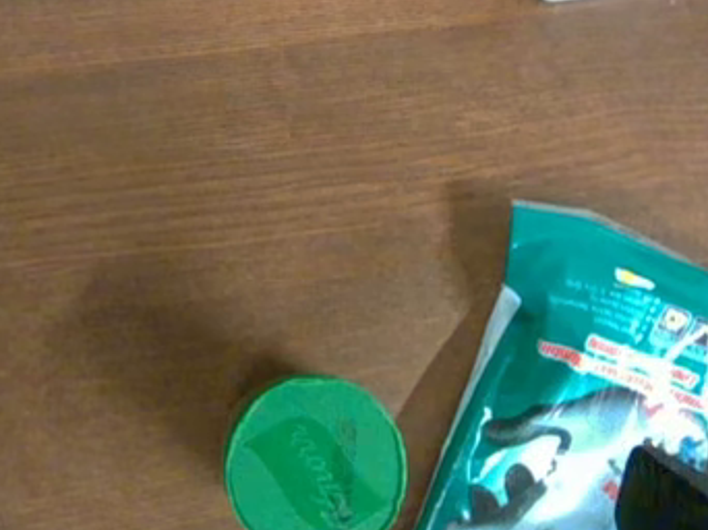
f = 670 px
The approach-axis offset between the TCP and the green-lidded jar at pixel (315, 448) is 11.9 centimeters.
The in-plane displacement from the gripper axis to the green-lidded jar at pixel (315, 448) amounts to 0.9 centimeters to the right and 10.1 centimeters down.
